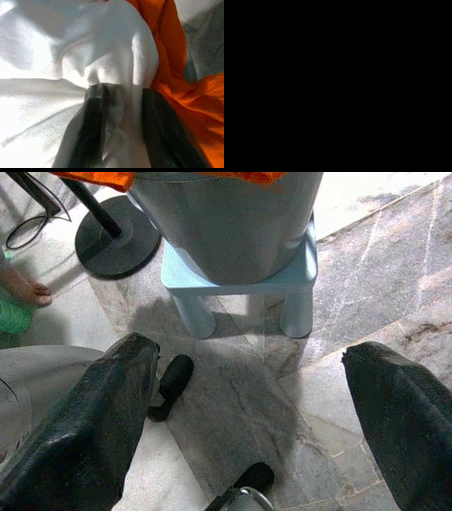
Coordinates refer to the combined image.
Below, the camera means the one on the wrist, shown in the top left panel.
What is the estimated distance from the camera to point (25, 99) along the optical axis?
0.088 m

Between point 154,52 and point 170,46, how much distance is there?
0.016m

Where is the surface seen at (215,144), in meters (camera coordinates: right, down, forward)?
(0.064, 0.038, 0.085)

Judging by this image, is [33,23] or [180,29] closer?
[33,23]

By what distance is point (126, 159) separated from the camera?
0.253 ft

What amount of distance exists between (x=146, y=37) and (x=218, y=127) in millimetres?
74

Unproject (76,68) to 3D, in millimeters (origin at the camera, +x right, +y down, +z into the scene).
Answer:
(-22, -9, 86)

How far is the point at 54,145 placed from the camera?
9.0 centimetres

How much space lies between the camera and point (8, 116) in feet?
0.294

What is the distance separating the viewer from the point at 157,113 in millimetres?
67

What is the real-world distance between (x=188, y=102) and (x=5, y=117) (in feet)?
0.395

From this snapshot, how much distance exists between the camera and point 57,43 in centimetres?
7.6

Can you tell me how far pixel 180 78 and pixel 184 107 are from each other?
0.068 feet

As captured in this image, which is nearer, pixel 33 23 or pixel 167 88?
pixel 33 23

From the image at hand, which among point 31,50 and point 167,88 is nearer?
point 31,50

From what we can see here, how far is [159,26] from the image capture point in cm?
10.5

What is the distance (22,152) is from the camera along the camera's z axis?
0.296 ft

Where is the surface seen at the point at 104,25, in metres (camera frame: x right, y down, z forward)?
(-0.005, -0.036, 0.089)

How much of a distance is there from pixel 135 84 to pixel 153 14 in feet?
0.181

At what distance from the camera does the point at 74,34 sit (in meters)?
0.080

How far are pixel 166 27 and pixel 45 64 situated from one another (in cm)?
8.9
